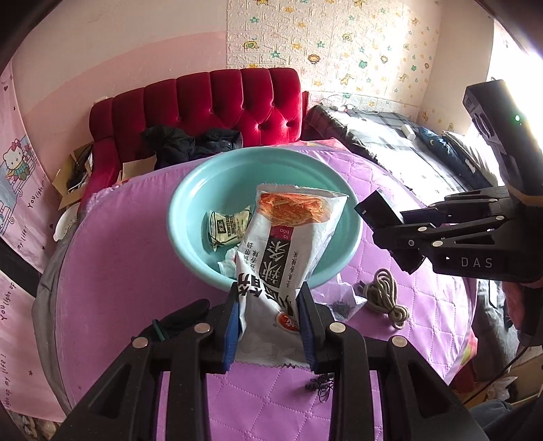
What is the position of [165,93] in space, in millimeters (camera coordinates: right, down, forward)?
(-525, -730, 799)

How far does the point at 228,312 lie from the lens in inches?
3.47

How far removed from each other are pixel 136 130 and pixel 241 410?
118.4 cm

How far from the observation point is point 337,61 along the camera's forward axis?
3.385ft

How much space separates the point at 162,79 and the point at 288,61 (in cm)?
77.4

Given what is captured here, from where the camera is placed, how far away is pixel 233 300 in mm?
98

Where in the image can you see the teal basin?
(190, 190)

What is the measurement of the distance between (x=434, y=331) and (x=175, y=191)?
48.3 centimetres

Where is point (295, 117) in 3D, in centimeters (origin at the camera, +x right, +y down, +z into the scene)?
(17.0, -71.9, 113.1)

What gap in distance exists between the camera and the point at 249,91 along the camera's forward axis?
94.9cm

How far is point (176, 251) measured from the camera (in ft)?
0.73

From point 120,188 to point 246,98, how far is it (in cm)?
88.2

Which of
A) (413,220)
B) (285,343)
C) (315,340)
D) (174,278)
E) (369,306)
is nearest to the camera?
(315,340)

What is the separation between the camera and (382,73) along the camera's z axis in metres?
1.15

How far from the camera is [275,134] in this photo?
3.761ft

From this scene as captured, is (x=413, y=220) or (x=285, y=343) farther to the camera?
(x=413, y=220)

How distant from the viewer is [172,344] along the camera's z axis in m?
0.07

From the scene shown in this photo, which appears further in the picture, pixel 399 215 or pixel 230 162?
pixel 230 162
